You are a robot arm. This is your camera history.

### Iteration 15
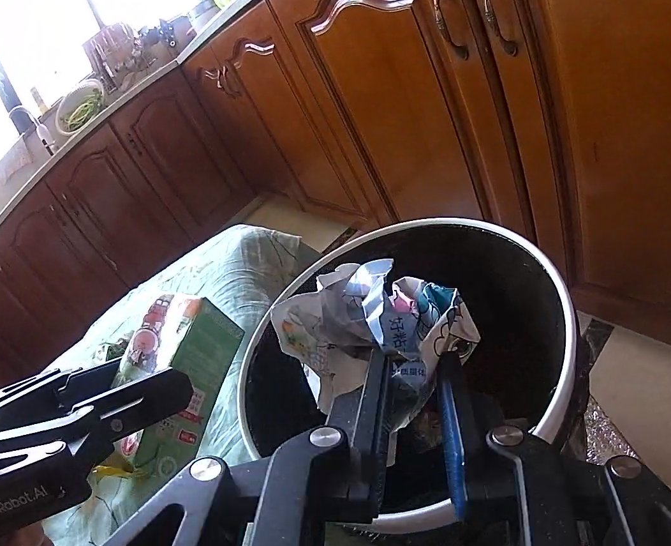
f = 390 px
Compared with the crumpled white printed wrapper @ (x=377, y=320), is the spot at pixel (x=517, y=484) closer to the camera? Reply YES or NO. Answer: YES
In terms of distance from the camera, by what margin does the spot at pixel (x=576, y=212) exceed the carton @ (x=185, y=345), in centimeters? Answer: 31.1 centimetres

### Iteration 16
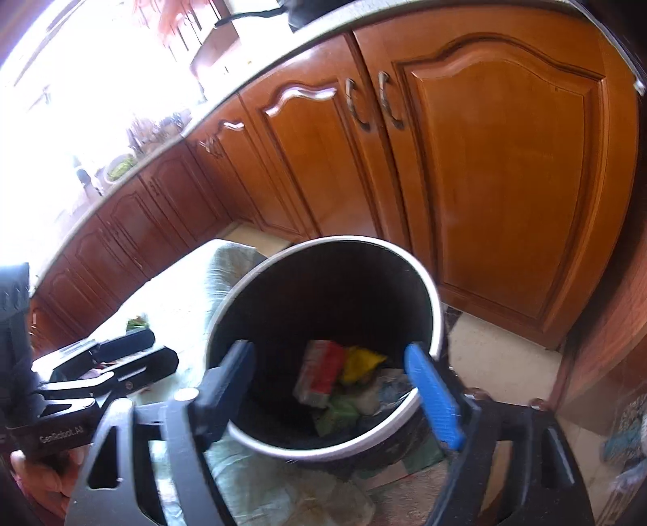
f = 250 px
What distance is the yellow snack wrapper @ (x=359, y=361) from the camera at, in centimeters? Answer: 30.3 centimetres
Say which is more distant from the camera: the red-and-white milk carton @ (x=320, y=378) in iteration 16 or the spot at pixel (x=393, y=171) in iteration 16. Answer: the spot at pixel (x=393, y=171) in iteration 16
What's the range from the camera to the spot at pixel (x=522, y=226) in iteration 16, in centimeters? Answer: 32.9 centimetres

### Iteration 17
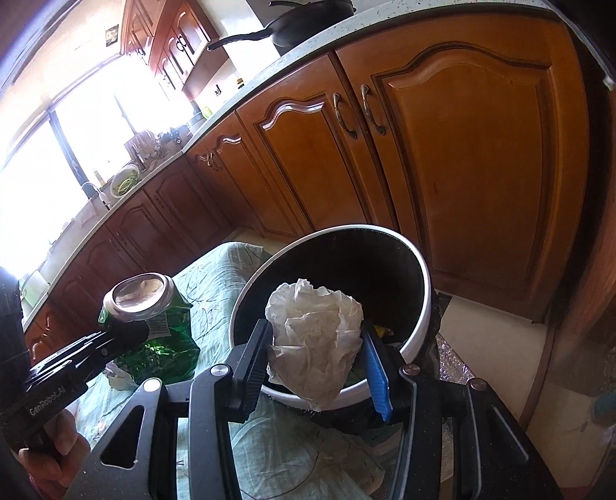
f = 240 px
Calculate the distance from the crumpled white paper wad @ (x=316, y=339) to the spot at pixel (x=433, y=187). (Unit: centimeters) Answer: 45.8 centimetres
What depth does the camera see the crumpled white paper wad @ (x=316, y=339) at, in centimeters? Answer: 10.6 centimetres
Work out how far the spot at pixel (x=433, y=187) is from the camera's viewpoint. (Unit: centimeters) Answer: 43.4 centimetres
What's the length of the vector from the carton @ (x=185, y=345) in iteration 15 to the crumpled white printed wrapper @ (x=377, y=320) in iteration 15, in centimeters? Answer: 9.9 centimetres
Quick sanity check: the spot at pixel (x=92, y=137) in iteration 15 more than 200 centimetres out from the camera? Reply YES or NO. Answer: NO

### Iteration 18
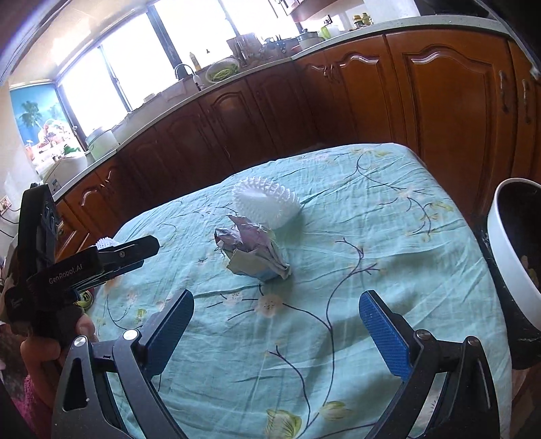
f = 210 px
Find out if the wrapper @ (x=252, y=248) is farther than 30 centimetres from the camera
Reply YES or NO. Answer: NO
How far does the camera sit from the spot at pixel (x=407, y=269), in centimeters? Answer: 15.5 centimetres
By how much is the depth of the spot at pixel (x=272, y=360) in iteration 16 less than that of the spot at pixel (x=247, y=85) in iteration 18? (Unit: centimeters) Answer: 86.6 centimetres
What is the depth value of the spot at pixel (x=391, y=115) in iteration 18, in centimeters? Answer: 64.1 centimetres
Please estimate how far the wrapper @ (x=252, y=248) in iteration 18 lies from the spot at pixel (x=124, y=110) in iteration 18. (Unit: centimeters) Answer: 229.8 centimetres
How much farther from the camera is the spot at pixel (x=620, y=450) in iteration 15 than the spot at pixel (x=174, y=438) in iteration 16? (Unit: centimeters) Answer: 25.5 centimetres
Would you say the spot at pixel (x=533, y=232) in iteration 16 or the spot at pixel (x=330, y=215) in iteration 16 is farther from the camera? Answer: the spot at pixel (x=330, y=215) in iteration 16
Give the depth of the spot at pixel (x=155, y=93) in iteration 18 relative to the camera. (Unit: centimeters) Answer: 143.8 centimetres
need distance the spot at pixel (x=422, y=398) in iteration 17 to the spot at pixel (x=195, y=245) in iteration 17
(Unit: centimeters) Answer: 170.2 centimetres
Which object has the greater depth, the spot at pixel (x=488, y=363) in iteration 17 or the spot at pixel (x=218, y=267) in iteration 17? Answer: the spot at pixel (x=488, y=363) in iteration 17
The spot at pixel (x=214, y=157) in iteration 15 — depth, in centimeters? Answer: 156.4 centimetres
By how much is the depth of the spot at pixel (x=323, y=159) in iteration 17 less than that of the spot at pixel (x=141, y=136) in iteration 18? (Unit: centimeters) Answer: 53.8 centimetres
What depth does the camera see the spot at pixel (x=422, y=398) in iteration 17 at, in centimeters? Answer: 6.4 centimetres
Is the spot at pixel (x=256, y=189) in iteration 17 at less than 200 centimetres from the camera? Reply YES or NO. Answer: YES
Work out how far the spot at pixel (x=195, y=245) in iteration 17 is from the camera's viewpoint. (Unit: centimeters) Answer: 152.2 centimetres
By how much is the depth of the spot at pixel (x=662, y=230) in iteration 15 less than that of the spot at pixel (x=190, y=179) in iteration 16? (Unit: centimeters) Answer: 92.6 centimetres
